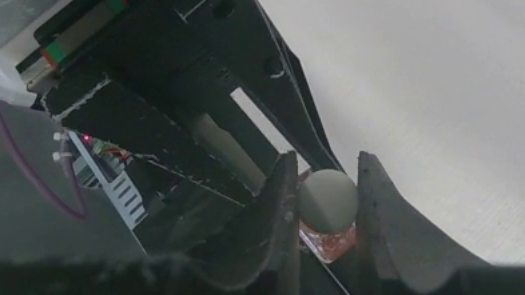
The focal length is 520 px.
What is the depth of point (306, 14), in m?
0.548
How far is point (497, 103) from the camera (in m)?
0.475
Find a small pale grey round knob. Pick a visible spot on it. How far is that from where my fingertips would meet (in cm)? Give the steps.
Where the fingertips would meet: at (330, 164), depth: about 14.9 cm
Small pale grey round knob: at (326, 192), depth: about 12.7 cm
Ahead = object depth - fingertip depth = 12.7 - 14.9 = -2.2 cm
Right of the fingertips: about -0.1 cm
Down from the fingertips: about 0.4 cm
Total distance = sqrt(ahead^2 + right^2 + down^2) = sqrt((-2.2)^2 + (-0.1)^2 + 0.4^2) = 2.2 cm
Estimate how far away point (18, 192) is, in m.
0.571
